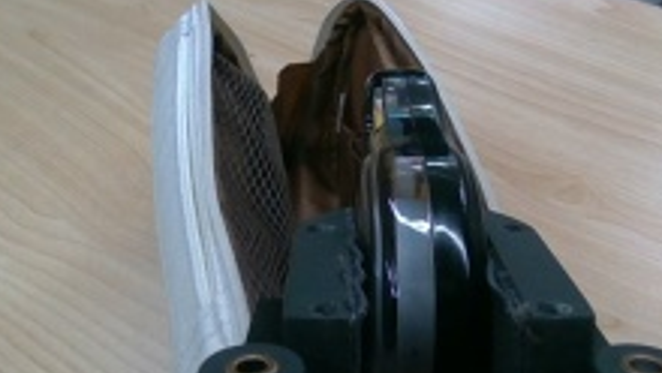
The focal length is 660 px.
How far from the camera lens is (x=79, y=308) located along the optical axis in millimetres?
278

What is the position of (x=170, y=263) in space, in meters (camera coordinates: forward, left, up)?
(0.165, 0.040, -0.019)

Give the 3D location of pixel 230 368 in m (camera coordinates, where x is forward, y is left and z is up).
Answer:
(0.071, 0.011, -0.020)

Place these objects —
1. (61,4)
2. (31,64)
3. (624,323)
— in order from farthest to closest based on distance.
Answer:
(61,4) → (31,64) → (624,323)

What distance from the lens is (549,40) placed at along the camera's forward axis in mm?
398

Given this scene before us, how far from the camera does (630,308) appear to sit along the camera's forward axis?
262mm

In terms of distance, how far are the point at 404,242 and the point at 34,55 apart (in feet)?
1.28

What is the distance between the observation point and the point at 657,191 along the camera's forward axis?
1.006ft

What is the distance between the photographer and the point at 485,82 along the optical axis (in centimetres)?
37.1

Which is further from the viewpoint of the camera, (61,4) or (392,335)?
(61,4)

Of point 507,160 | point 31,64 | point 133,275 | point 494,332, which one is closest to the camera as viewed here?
point 494,332

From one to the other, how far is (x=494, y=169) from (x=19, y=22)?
323mm

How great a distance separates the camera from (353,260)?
0.09 metres

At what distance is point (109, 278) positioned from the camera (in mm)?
288

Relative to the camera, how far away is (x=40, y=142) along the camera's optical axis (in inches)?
13.95

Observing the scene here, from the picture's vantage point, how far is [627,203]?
303 millimetres

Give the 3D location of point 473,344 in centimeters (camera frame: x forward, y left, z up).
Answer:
(8.3, -1.9, -2.0)

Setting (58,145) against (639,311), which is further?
(58,145)

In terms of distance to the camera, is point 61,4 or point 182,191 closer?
point 182,191

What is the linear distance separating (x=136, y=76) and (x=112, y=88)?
0.63 inches

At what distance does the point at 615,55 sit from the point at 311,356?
1.203ft

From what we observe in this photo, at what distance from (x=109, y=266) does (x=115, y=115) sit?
10.7 centimetres

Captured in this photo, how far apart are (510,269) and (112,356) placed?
0.22m
